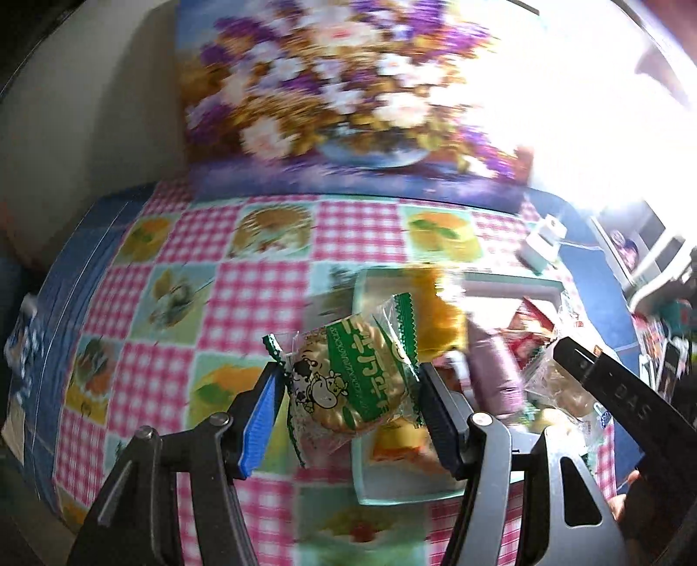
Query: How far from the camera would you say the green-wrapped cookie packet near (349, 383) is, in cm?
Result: 10.3 centimetres
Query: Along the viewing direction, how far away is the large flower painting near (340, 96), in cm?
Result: 29.7 centimetres
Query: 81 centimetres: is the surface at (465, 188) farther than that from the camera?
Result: no
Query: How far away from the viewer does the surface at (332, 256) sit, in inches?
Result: 13.2 inches
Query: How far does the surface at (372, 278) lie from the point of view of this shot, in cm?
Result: 29.5 centimetres
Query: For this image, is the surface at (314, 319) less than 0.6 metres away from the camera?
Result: yes
